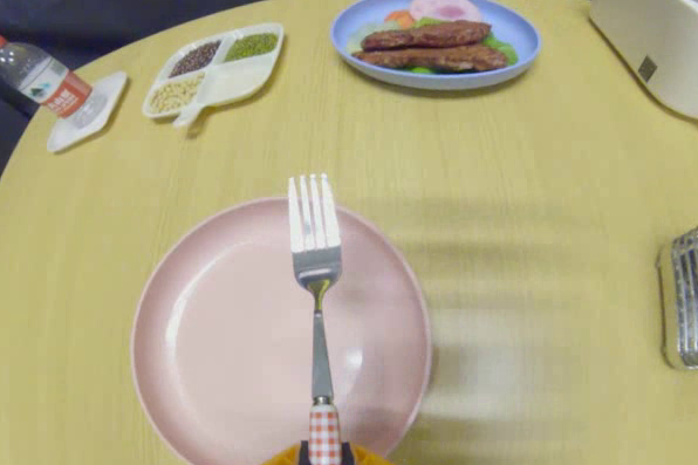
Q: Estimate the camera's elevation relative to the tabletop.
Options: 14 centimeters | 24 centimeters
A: 24 centimeters
